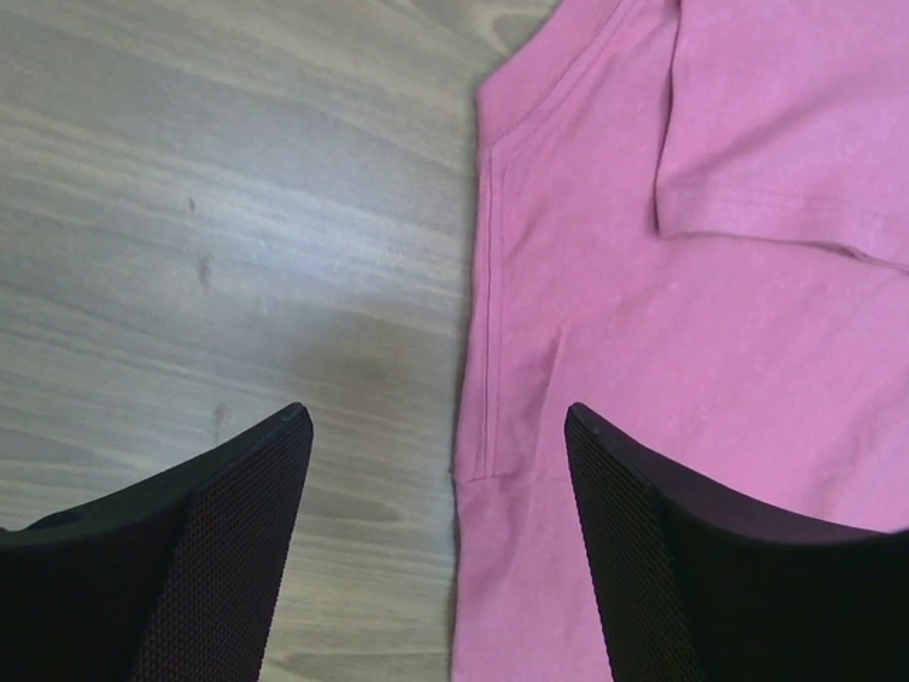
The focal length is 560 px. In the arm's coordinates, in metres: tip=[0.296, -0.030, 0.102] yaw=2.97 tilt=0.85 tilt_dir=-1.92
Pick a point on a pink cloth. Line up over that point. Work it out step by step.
Pink cloth: at (658, 131)
Where the gripper would land: (402, 384)
Offset right in the picture ≈ 0.115 m
Offset up in the picture ≈ 0.112 m
Picture right, in the arm's axes = (cos(yaw), sin(yaw)) = (cos(2.97), sin(2.97)) = (-0.985, 0.171)
Picture up, in the arm's axes = (-sin(yaw), cos(yaw)) = (-0.171, -0.985)
Move = offset right × picture right + offset up × picture up = 0.115 × (-0.985, 0.171) + 0.112 × (-0.171, -0.985) = (-0.132, -0.091) m
Target = tip + move = (0.296, -0.030) + (-0.132, -0.091) = (0.164, -0.121) m
Distance to move = √((-0.132)² + (-0.091)²) = 0.160 m
Lined up before moving (within 0.02 m)? 0.160 ≥ 0.02, so no
